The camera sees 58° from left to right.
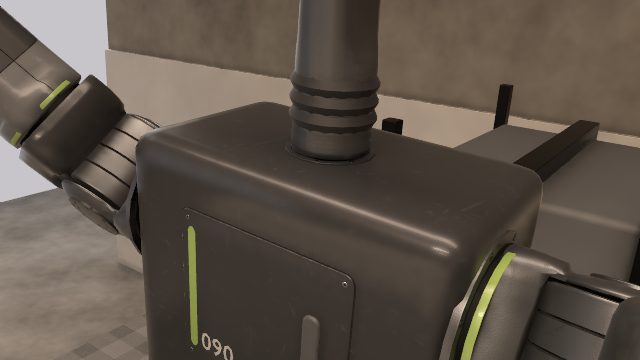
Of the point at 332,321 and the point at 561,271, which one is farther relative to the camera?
the point at 332,321

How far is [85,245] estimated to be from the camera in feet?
10.062

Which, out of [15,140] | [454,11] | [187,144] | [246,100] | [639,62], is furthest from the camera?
[246,100]

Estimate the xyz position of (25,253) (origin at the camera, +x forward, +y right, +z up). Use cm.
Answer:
(294.3, -149.9, -37.4)

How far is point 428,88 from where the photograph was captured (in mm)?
1741

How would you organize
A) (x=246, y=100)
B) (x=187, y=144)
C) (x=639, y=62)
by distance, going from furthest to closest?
(x=246, y=100) > (x=639, y=62) > (x=187, y=144)

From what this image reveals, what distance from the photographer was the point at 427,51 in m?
1.716

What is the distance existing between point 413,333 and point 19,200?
12.488ft

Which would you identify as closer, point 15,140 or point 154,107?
point 15,140

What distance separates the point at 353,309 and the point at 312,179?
88mm

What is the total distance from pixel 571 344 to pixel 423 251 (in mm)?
93

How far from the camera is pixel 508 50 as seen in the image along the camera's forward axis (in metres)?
1.580

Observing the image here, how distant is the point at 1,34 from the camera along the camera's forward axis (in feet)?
1.636

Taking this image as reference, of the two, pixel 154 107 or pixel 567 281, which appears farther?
pixel 154 107

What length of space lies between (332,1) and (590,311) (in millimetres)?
240

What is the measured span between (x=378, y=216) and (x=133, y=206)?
0.239 meters

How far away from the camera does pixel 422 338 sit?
0.341 meters

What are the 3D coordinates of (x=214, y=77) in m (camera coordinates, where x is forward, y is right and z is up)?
(2.222, -0.405, 0.394)

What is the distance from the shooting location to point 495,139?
1.116m

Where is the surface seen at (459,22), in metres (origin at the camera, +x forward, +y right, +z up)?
(1.641, 0.396, 0.447)

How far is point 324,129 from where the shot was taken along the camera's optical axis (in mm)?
403

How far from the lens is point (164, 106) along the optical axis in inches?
95.65

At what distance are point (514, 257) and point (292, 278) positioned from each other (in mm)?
143
